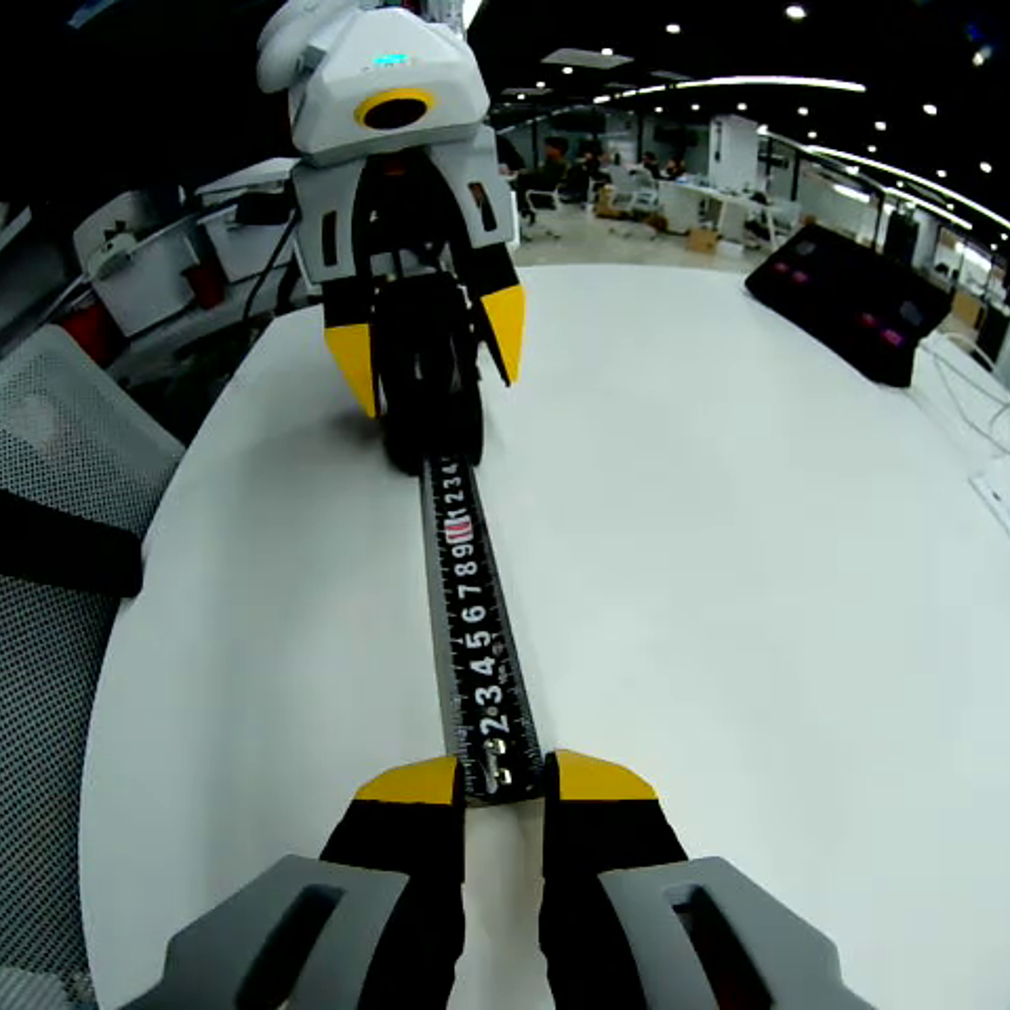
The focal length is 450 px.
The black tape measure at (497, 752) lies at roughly 11.6 centimetres from the camera.
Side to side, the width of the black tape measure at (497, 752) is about 2.5 centimetres.
